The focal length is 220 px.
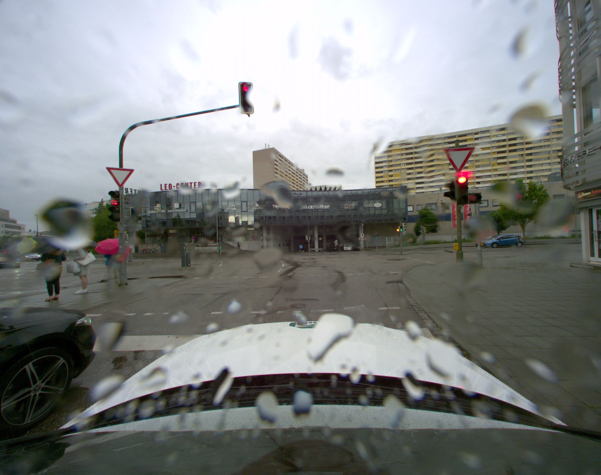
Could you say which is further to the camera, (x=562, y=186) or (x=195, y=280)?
(x=562, y=186)

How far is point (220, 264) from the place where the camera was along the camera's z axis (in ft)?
56.3

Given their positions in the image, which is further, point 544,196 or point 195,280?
point 544,196

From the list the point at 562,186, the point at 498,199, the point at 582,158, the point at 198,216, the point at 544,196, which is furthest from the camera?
the point at 498,199

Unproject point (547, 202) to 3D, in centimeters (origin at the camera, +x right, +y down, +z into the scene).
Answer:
(3287, -452, 3050)

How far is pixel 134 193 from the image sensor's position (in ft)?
27.2

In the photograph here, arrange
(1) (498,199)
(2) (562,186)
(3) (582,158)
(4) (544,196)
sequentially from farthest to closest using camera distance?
1. (1) (498,199)
2. (4) (544,196)
3. (2) (562,186)
4. (3) (582,158)

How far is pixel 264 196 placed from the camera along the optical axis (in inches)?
1760

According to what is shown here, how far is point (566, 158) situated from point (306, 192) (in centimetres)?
3976

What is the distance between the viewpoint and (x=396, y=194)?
46.0 metres

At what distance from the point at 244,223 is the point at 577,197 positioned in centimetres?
4129

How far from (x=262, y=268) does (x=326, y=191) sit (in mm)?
37087

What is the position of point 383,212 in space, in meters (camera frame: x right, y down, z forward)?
(16.32, -4.85, 46.77)

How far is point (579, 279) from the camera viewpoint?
658 cm

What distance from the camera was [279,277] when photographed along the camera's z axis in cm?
907

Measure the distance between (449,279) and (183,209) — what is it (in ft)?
148

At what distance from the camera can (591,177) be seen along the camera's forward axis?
877cm

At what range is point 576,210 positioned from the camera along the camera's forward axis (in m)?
9.40

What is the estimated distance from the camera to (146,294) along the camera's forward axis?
257 inches

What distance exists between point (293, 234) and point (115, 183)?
52.9 meters

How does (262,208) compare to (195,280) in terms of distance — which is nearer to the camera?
(195,280)

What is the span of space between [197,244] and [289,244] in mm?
22234

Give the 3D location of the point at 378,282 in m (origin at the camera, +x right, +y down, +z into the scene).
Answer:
(2.46, 1.53, 7.49)
